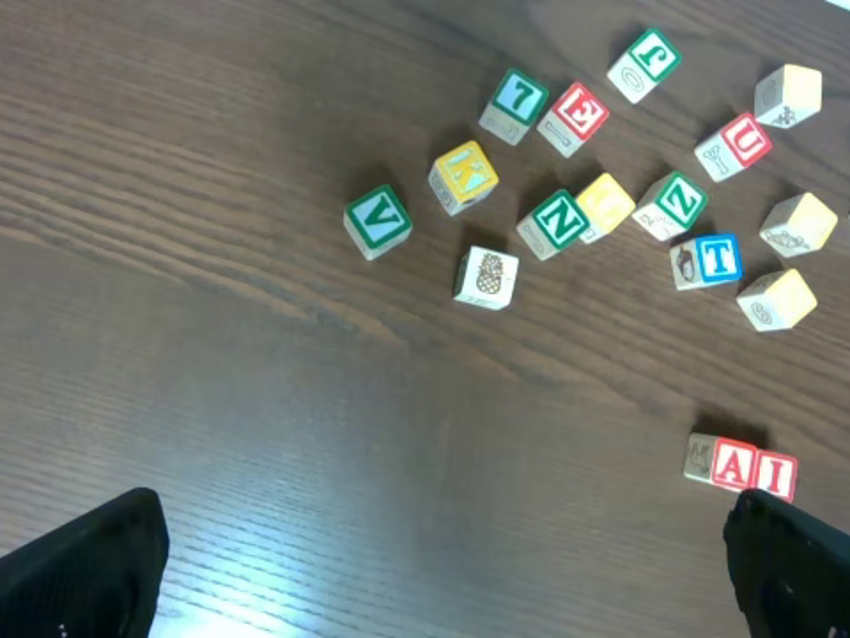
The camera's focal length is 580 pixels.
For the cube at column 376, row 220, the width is 0.035 m.
